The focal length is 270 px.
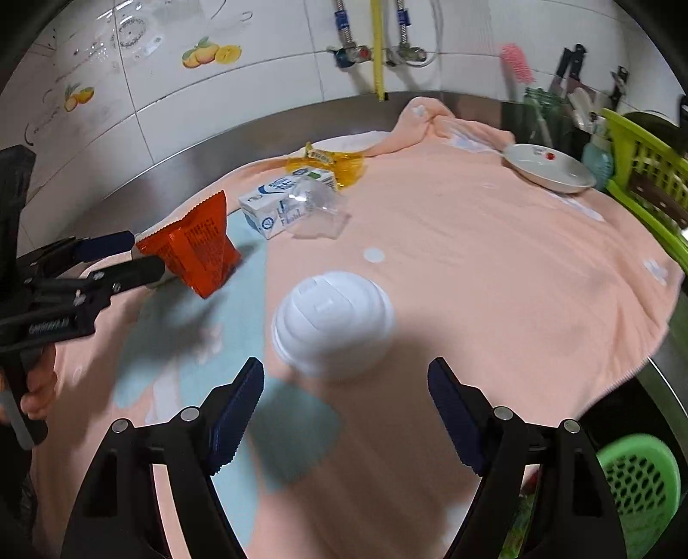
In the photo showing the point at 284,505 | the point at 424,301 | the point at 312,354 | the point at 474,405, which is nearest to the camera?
the point at 474,405

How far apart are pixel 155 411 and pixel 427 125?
2.168ft

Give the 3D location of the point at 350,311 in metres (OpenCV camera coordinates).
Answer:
(0.005, 0.013, 0.183)

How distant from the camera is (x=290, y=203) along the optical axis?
0.927 ft

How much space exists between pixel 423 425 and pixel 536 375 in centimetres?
8.7

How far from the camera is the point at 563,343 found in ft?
0.477

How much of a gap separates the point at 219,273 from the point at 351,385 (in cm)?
16.4

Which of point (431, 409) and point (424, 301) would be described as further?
point (424, 301)

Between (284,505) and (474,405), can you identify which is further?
(284,505)

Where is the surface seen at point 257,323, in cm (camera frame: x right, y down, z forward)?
(-7.0, 2.5, 20.8)

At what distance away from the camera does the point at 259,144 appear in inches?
15.24

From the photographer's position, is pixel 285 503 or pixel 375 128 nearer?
pixel 285 503

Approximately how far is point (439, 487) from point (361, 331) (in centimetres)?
11.2

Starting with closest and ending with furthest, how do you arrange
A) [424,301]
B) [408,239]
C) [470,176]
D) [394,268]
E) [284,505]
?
1. [284,505]
2. [424,301]
3. [394,268]
4. [408,239]
5. [470,176]

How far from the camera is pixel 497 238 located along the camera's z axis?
23.5cm

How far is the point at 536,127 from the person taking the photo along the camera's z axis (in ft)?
1.202

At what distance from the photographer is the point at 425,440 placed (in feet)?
0.422

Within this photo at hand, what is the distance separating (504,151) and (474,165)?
84 millimetres

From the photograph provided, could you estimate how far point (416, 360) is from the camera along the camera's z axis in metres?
0.165

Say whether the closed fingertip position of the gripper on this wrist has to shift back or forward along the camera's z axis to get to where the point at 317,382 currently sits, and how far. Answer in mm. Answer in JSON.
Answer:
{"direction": "forward", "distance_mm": 36}

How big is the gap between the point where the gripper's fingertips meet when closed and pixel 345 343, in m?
0.043

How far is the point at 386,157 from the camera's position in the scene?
412 mm

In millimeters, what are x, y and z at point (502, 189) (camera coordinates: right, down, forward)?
(224, -145, 303)

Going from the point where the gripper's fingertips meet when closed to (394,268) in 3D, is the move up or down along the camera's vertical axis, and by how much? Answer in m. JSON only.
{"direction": "up", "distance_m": 0.058}

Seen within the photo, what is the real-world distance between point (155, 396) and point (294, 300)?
5.84 inches

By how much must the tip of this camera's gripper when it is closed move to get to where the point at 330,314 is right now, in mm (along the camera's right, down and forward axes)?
(-10, -22, 55)

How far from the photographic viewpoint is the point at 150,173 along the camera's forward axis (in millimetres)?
315
